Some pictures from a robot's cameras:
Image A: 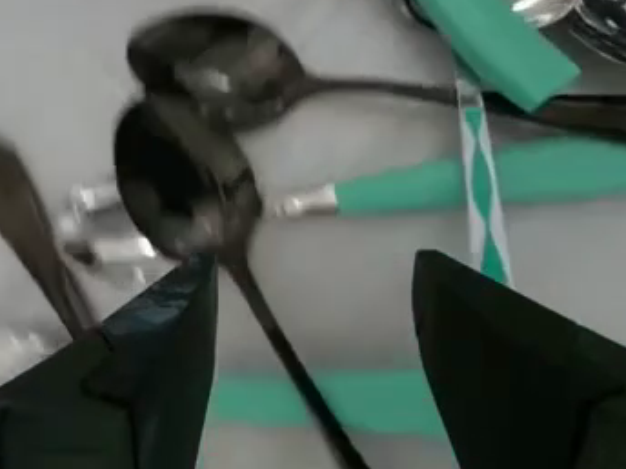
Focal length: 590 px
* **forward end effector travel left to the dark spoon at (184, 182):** 6.4cm
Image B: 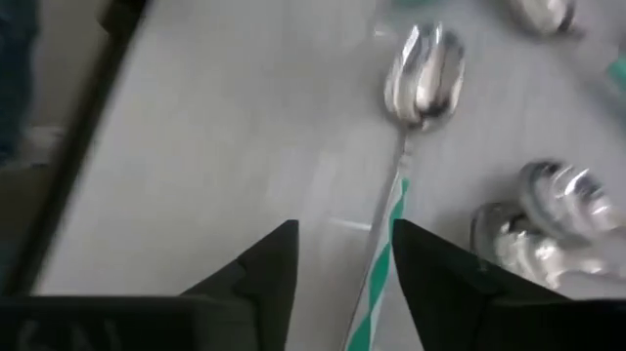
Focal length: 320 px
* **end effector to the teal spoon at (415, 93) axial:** 5.8cm
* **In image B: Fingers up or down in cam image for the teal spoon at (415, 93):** up
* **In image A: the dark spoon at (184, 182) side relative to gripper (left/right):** left
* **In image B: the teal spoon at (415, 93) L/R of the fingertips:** right
